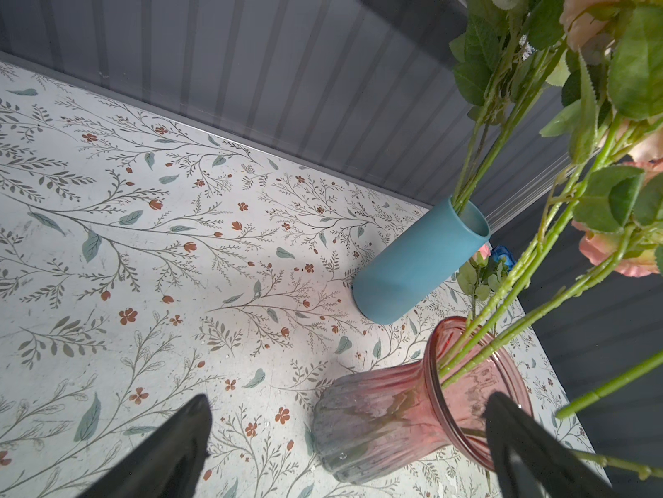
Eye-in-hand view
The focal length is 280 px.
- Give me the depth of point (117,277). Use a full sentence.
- The depth of point (117,277) is 13.0 in.
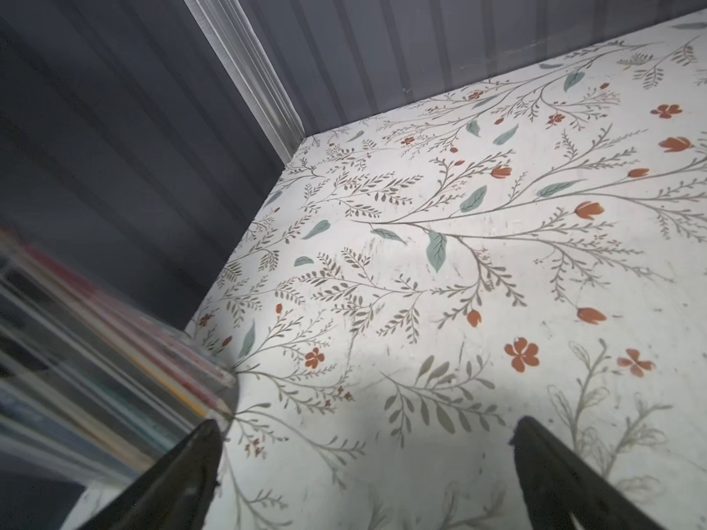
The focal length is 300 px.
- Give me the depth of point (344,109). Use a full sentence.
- The depth of point (344,109) is 18.8 in.
